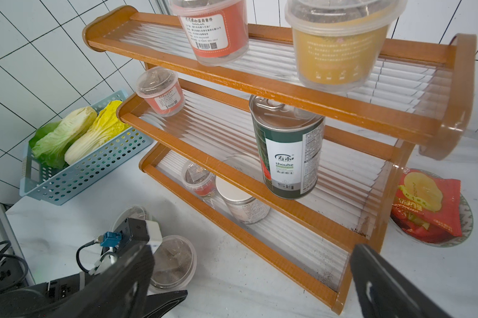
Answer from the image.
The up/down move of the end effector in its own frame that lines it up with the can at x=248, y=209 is 7 in down.
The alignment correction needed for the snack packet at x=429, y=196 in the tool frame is 11 in to the right and 5 in down.
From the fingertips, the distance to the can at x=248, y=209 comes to 10 in.
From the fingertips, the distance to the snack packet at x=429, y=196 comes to 14 in.
